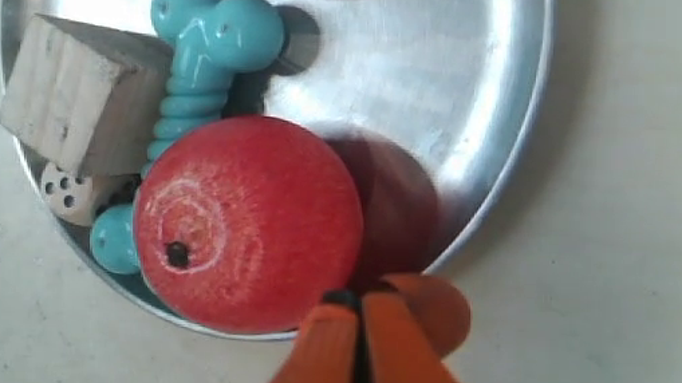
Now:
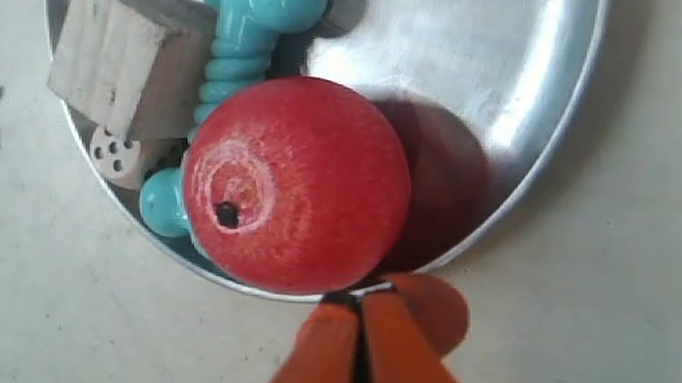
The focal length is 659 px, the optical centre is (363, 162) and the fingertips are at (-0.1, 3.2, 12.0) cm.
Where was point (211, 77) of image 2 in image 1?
[165, 113]
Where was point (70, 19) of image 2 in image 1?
[23, 54]
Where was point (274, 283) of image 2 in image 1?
[224, 323]
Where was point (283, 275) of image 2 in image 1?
[233, 315]
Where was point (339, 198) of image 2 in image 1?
[291, 238]
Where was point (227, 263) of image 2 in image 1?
[177, 303]
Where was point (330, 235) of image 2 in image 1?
[281, 275]
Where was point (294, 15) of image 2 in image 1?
[250, 55]
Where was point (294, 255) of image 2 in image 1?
[244, 295]
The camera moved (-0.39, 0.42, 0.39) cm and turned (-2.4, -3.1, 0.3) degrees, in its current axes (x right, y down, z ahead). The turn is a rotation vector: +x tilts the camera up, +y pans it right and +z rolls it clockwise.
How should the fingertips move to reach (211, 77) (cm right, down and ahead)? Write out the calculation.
Same point in image 1: (165, 113)
Lens distortion: small, but the point shifts too little to triangulate reliably
Estimated depth ≈ 27.2 cm
Right of the camera = (x − centre x) × depth / focal length = (211 − 363) × 27.2 / 659 = -6.3 cm
Down from the camera = (y − centre y) × depth / focal length = (77 − 162) × 27.2 / 659 = -3.5 cm
Offset = (right, down, depth) − fingertips = (-6.3, -3.5, 27.2) − (-0.1, 3.2, 12.0) = (-6.2, -6.7, 15.2) cm
Is that point where the fingertips would close? no
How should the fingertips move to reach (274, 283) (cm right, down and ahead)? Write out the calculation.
Same point in image 1: (224, 323)
Lens distortion: small, but the point shifts too little to triangulate reliably
Estimated depth ≈ 22.2 cm
Right of the camera = (x − centre x) × depth / focal length = (274 − 363) × 22.2 / 659 = -3.0 cm
Down from the camera = (y − centre y) × depth / focal length = (283 − 162) × 22.2 / 659 = 4.1 cm
Offset = (right, down, depth) − fingertips = (-3.0, 4.1, 22.2) − (-0.1, 3.2, 12.0) = (-2.9, 0.9, 10.2) cm
Is that point where the fingertips would close? no
